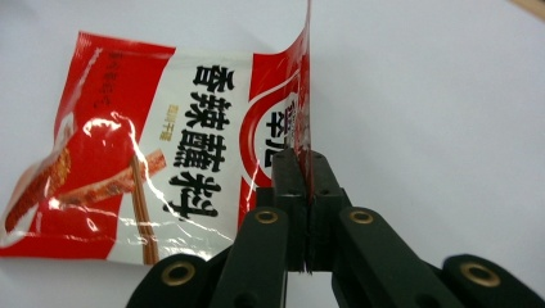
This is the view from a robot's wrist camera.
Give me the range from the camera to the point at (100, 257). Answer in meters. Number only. 0.132
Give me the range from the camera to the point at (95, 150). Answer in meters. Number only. 0.150
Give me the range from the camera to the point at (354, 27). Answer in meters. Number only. 0.240
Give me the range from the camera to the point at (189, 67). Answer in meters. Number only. 0.190
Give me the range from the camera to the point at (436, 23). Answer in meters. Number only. 0.254
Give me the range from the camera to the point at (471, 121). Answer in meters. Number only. 0.202
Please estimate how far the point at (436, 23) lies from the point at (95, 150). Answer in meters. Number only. 0.292
